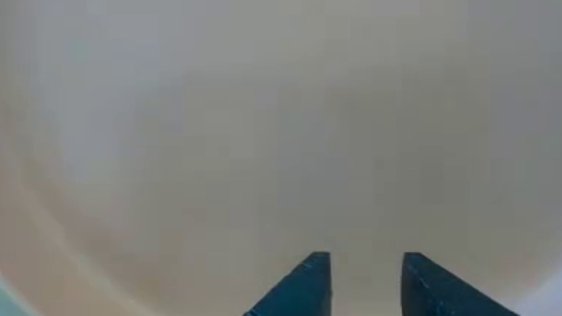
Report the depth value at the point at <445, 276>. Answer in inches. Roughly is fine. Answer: 3 in.
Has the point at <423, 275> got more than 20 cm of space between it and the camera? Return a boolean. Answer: False
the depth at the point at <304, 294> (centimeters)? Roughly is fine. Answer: 8 cm, roughly.
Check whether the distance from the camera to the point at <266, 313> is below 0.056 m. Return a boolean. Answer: False
